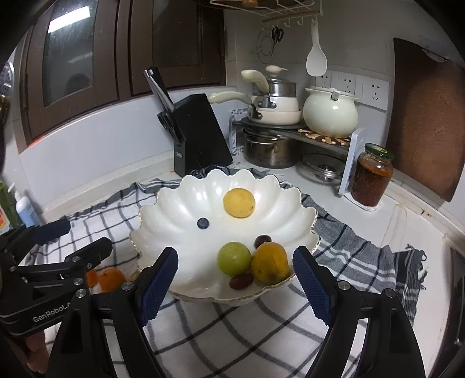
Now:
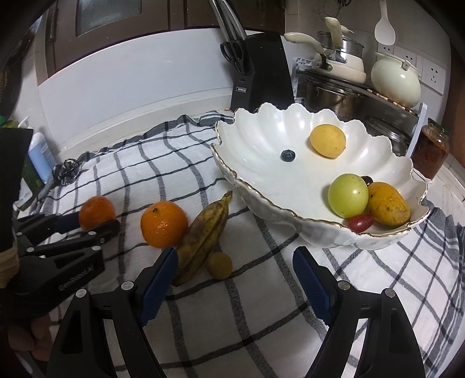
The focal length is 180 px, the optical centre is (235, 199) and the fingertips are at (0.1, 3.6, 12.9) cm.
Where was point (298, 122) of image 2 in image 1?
[215, 189]
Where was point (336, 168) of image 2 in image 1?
[245, 228]
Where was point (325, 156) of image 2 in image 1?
[237, 217]
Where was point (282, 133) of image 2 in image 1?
[200, 201]
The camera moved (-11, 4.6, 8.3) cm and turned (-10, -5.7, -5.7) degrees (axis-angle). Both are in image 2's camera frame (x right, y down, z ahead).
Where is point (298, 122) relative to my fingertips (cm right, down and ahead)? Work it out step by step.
In image 1: (215, 189)
Lens distortion: too large to triangulate
Depth ≈ 28.6 cm
Right of the camera ≈ 11.4 cm
Down from the camera ≈ -13.8 cm
From the fingertips = (right, down, depth) - fingertips = (11.4, -13.8, 28.6) - (0.1, 3.6, 12.9) = (11.3, -17.4, 15.7) cm
Between the fingers? no
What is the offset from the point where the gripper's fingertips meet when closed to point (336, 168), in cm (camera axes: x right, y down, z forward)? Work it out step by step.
In image 1: (245, 228)
Lens distortion: too large to triangulate
Depth ≈ 24.6 cm
Right of the camera ≈ 15.9 cm
Down from the camera ≈ -4.9 cm
From the fingertips = (right, down, depth) - fingertips = (15.9, -4.9, 24.6) - (0.1, 3.6, 12.9) = (15.8, -8.5, 11.7) cm
Between the fingers? no
